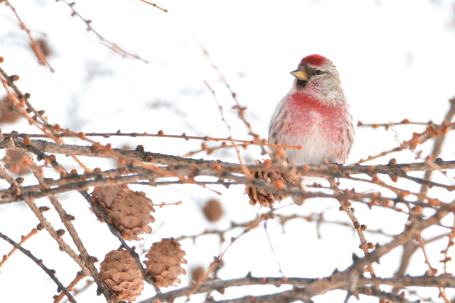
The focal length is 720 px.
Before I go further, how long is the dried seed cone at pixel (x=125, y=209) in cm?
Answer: 4.2 centimetres or so.
